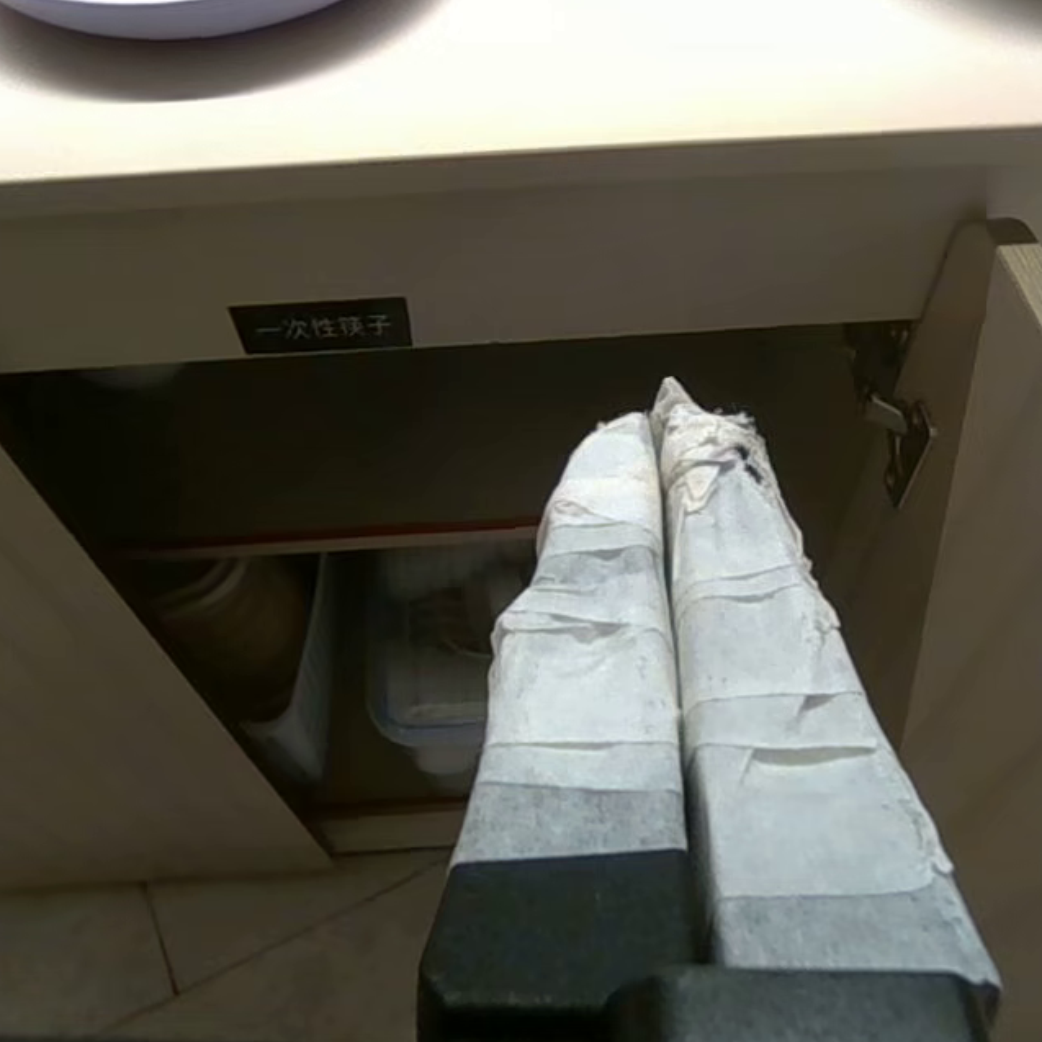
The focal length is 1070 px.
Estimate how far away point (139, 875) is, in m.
1.04
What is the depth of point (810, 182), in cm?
36.5
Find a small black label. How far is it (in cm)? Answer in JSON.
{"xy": [324, 327], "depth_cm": 42.2}
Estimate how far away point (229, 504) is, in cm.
77.1
